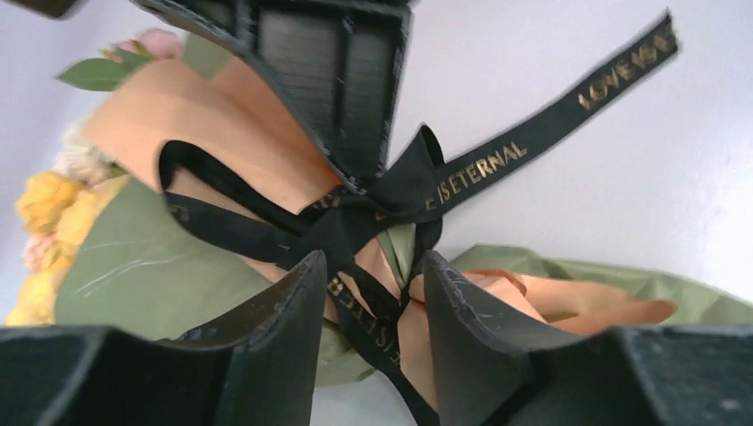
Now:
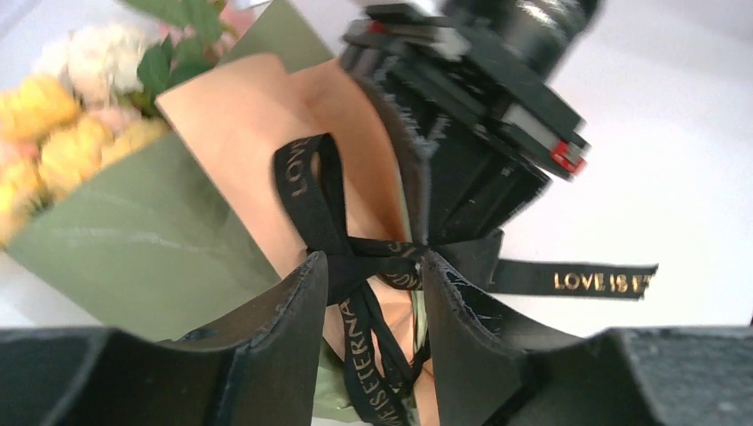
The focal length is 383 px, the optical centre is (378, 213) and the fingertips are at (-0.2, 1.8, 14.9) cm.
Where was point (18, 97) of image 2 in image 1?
[26, 195]
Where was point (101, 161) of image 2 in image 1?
[94, 218]
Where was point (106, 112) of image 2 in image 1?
[100, 183]
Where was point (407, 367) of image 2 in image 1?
[391, 296]
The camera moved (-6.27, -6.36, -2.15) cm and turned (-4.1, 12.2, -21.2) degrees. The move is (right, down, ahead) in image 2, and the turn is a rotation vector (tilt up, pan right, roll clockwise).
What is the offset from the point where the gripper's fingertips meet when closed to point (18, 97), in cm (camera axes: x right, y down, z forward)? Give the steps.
In image 1: (26, 195)
Lens distortion: small
Without the rotation = (26, 195) rotated by (4.1, -12.2, 21.2) degrees = (-124, -22)
Parallax in x = -124 - 18 = -142 px
Pixels from centre = -124 - 378 = -502 px
Depth = (focal length * move right - pixels from centre * move ahead) / parallax = (383 * (-6.27) - (-502) * (-2.15)) / (-142) = (-2401.41 - 1079.3) / (-142) = -3480.71 / (-142) = 24.5 cm
Right of the camera ≈ -23.3 cm
Down from the camera ≈ -7.6 cm
Offset = (right, down, depth) - fingertips = (-23.3, -7.6, 24.5) - (-0.2, 1.8, 14.9) = (-23.1, -9.4, 9.6) cm
Between the fingers? no
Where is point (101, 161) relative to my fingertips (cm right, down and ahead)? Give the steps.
In image 1: (94, 218)
Lens distortion: small
Without the rotation = (94, 218) rotated by (4.1, -12.2, 21.2) degrees = (-33, 45)
Parallax in x = -33 - 101 = -134 px
Pixels from centre = -33 - 378 = -411 px
Depth = (focal length * move right - pixels from centre * move ahead) / parallax = (383 * (-6.27) - (-411) * (-2.15)) / (-134) = (-2401.41 - 883.65) / (-134) = -3285.06 / (-134) = 24.5 cm
Right of the camera ≈ -17.9 cm
Down from the camera ≈ -3.4 cm
Offset = (right, down, depth) - fingertips = (-17.9, -3.4, 24.5) - (-0.2, 1.8, 14.9) = (-17.7, -5.2, 9.6) cm
Between the fingers? no
